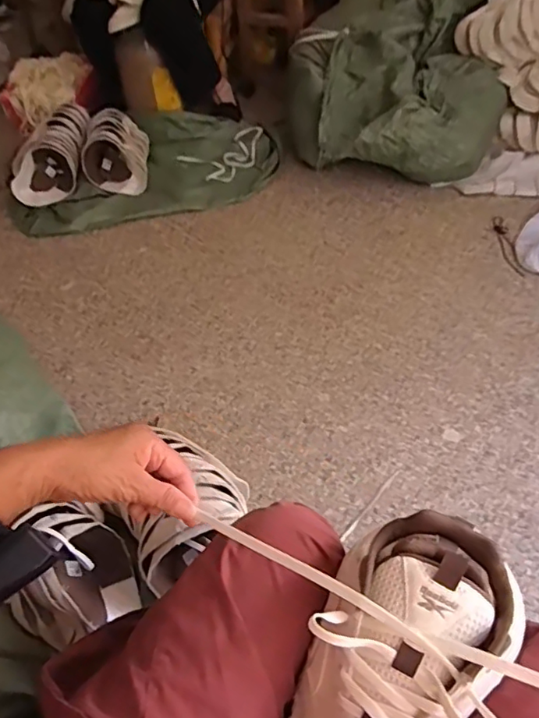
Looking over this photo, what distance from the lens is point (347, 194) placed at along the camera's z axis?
1.67 meters

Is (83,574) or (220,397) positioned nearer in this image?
(83,574)

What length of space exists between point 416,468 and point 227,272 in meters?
0.70

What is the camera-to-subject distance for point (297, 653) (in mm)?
391

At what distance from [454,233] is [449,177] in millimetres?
173

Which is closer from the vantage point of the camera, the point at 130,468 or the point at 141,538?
the point at 130,468

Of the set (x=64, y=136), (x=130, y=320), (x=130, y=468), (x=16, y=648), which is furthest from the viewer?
(x=64, y=136)

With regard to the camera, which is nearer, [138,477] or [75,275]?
[138,477]

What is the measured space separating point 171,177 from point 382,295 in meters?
0.79

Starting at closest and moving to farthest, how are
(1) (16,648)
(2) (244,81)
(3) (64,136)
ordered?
1. (1) (16,648)
2. (3) (64,136)
3. (2) (244,81)

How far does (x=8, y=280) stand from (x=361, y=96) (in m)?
1.06

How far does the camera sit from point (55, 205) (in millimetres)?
1645

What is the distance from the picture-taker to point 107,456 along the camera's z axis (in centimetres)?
39.2

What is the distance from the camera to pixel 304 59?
173.1cm

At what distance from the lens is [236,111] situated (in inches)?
78.72

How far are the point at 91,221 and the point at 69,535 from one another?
1073 mm

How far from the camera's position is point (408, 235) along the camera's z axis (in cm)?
154.2

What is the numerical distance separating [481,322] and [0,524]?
114.1cm

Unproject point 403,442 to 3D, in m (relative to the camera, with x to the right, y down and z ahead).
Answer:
(0.250, 0.162, 1.042)

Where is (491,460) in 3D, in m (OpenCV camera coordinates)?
(0.401, 0.190, 1.012)

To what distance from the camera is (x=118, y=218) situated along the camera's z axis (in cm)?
159.7

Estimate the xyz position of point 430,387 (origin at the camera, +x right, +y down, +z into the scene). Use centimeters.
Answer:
(32.0, 6.4, 113.6)

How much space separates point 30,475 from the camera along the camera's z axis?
14.11 inches
